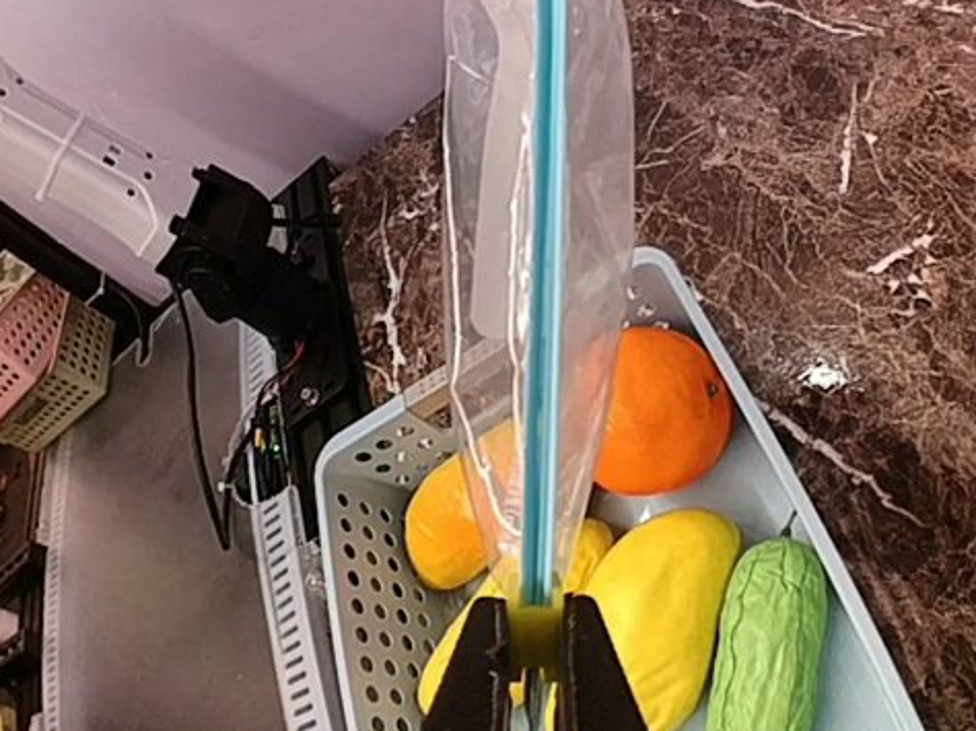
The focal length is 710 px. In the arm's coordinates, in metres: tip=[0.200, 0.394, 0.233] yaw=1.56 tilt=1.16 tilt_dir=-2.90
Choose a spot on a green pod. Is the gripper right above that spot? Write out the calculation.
Green pod: at (773, 612)
Going straight down, the gripper lands at: (535, 627)
Gap right in the picture ≈ -0.001 m
Gap up in the picture ≈ 0.024 m
Picture right, in the arm's axes = (cos(yaw), sin(yaw)) = (cos(1.56), sin(1.56)) = (0.011, 1.000)
Picture up, in the arm's axes = (-sin(yaw), cos(yaw)) = (-1.000, 0.011)
Move = gap right · picture right + gap up · picture up = -0.001 · (0.011, 1.000) + 0.024 · (-1.000, 0.011) = (-0.024, -0.001) m
New position = tip + move = (0.200, 0.394) + (-0.024, -0.001) = (0.176, 0.393) m
Length of the move = √((-0.024)² + (-0.001)²) = 0.024 m
Lined up (within 0.02 m)? 0.024 ≥ 0.02, so no
